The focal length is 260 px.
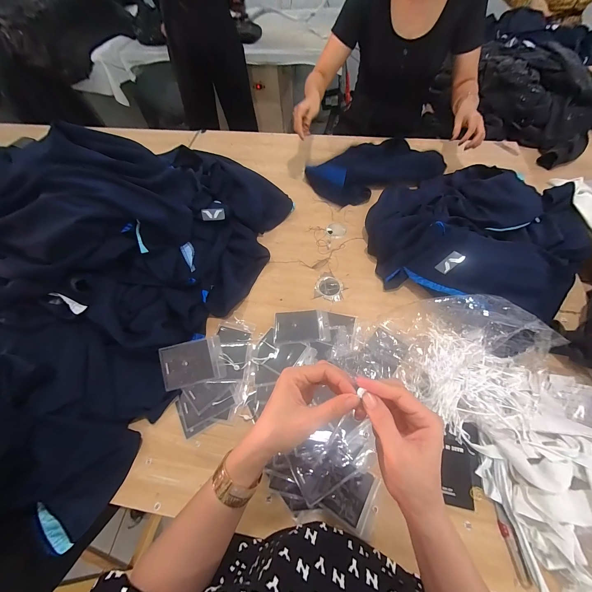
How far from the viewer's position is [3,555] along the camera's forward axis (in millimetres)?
437

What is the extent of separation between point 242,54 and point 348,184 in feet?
3.61

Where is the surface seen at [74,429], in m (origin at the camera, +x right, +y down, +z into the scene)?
(-0.427, 0.257, 0.507)

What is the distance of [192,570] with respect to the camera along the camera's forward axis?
259 mm

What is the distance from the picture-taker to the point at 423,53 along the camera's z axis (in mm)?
815

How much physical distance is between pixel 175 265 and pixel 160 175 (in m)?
0.20

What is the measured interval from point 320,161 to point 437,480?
3.003ft

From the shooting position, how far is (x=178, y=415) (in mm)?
523

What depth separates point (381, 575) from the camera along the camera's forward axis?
0.32 metres

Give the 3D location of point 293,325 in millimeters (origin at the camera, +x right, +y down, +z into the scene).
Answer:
(-6, 70, 616)

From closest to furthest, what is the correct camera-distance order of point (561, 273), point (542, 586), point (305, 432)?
1. point (305, 432)
2. point (542, 586)
3. point (561, 273)

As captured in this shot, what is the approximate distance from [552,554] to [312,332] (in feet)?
1.62

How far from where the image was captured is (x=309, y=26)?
4.727 feet

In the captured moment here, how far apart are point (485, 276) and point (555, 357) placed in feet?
0.70

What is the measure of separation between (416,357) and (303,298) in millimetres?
283

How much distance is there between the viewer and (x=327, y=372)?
0.910 ft

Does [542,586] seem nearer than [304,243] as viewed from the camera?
Yes

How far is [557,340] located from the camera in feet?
1.55

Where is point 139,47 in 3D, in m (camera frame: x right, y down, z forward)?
(-0.897, -1.427, 1.510)

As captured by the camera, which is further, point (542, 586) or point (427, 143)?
point (427, 143)

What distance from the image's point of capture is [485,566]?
0.40m

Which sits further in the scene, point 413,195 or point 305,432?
point 413,195

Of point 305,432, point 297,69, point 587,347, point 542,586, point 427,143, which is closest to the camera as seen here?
point 305,432
